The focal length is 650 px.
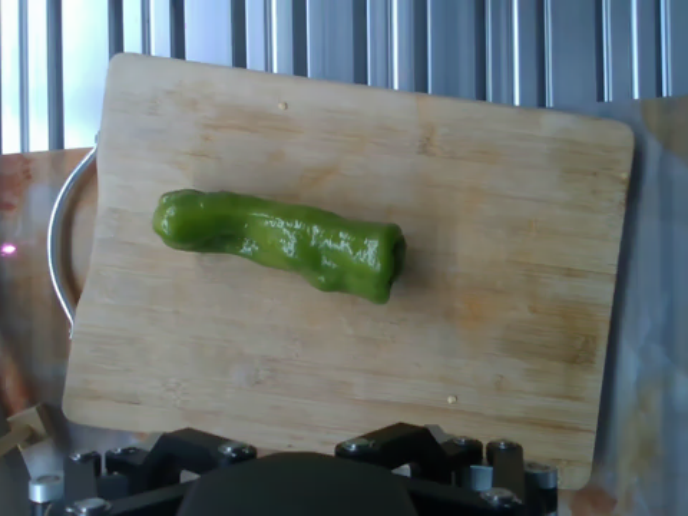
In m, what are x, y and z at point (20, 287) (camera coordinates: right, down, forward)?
(-0.209, 0.019, 0.410)

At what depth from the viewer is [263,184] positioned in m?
0.40

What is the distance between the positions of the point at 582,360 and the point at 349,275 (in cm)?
16.6

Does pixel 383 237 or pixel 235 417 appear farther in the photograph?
pixel 235 417

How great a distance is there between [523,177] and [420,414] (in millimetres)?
164

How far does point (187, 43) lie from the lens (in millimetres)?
418

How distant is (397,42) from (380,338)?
19.4 centimetres

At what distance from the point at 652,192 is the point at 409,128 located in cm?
16.9

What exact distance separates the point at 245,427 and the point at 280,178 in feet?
0.52

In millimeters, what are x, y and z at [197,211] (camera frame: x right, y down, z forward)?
(-84, -26, 364)

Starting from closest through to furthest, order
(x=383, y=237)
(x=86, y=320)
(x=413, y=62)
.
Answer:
(x=383, y=237)
(x=86, y=320)
(x=413, y=62)

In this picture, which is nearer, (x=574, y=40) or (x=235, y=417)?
(x=235, y=417)

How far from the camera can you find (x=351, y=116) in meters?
0.41

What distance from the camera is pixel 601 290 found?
42.1 cm

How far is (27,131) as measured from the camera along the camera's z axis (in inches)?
16.21

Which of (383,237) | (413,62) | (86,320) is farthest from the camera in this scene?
(413,62)

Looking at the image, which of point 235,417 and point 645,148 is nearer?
point 235,417

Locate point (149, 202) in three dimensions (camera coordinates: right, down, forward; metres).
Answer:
(-0.122, -0.035, 0.399)

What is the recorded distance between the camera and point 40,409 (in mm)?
405

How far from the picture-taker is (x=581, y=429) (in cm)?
42.3

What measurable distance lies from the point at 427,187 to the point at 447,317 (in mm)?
83

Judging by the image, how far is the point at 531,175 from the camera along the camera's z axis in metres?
0.42

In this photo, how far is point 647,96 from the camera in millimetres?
440
